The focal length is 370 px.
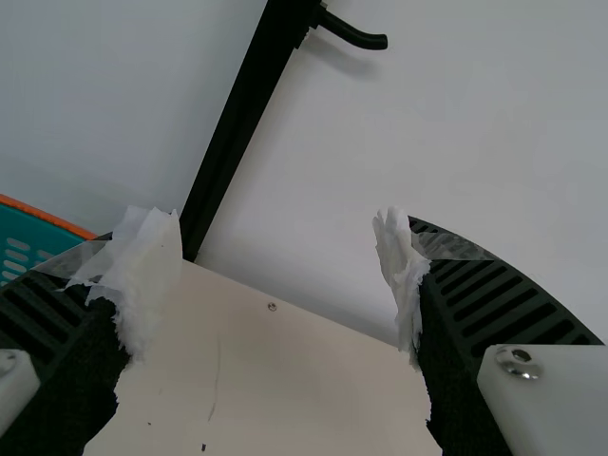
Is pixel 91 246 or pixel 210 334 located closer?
pixel 91 246

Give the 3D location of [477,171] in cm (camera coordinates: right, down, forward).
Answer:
(22.8, -6.6, 48.6)

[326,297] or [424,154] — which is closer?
[424,154]

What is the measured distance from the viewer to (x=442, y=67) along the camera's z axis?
0.419 metres

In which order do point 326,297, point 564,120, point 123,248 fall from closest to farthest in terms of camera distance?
point 123,248, point 564,120, point 326,297

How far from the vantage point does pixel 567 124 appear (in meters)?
0.444

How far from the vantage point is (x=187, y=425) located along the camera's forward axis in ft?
1.249

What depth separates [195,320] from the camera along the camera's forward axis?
18.59 inches

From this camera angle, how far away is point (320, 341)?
0.543 meters

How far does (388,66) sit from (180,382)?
1.398 ft

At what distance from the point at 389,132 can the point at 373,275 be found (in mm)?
239

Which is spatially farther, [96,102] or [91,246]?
[96,102]

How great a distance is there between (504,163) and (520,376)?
480mm

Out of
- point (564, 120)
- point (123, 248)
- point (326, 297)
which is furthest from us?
point (326, 297)

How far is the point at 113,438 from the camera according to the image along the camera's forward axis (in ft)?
1.128

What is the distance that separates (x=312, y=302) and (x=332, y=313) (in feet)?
0.149

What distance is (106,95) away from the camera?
1.506 feet

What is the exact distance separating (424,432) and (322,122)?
1.457 ft

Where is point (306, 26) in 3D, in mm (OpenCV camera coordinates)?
(2, -197, 370)

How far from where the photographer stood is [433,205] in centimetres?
52.0

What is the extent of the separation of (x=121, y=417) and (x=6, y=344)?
349mm

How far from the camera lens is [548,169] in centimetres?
47.7

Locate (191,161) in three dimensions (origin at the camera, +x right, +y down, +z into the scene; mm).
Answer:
(-153, -83, 503)
